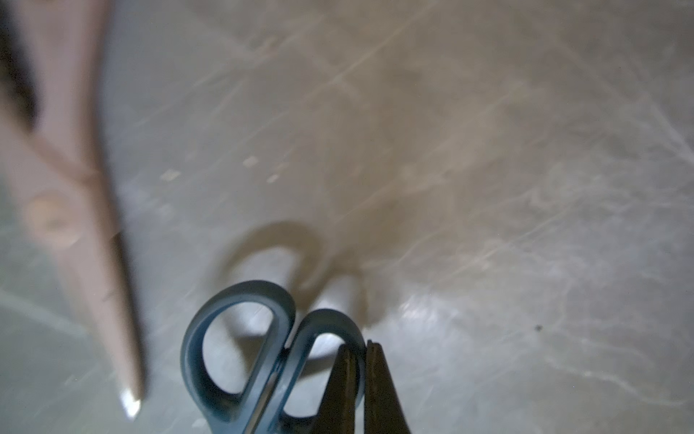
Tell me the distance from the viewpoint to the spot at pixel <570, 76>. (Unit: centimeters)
In camera coordinates, the spot at pixel <570, 76> has a depth of 8.8 cm.
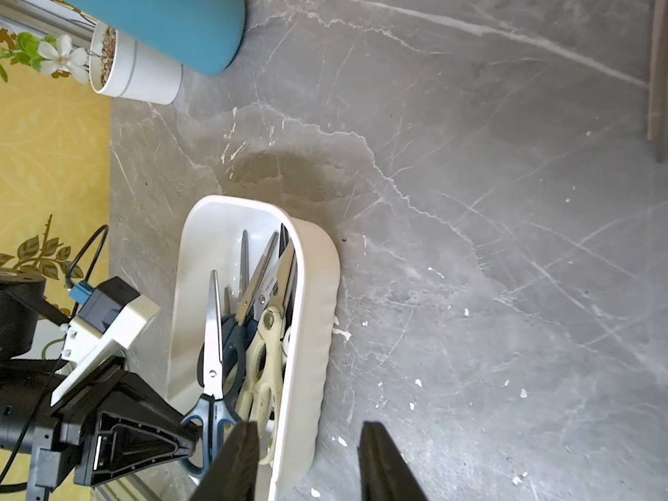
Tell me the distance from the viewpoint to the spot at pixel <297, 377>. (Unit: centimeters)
In camera coordinates, the spot at pixel <297, 377> has a depth of 24.2 cm.
